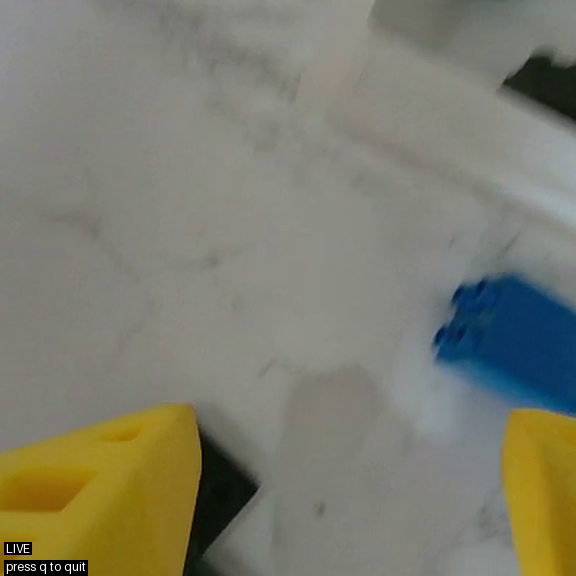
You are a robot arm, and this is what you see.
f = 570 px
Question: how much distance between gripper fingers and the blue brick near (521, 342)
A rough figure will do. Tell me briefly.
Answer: The distance separating the blue brick near (521, 342) from the fingertips is 95 millimetres.

